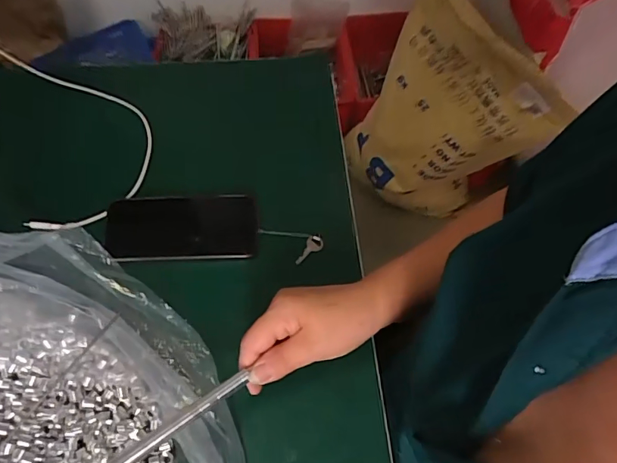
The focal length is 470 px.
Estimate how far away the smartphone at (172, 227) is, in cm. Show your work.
Edges: (105, 229), (258, 226)
Actual size across the line of sight ≈ 16.0 cm
Size in the image = √((258 − 105)² + (229 − 226)²) = 153 px
Distance = focal length × actual size / size in the image = 470 × 16.0 / 153 = 49.2 cm
